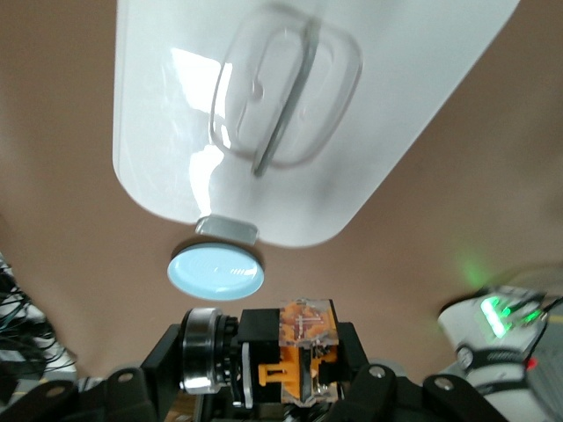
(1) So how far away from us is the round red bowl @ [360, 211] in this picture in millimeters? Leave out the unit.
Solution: No round red bowl in view
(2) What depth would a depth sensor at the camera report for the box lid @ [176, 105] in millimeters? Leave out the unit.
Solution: 256
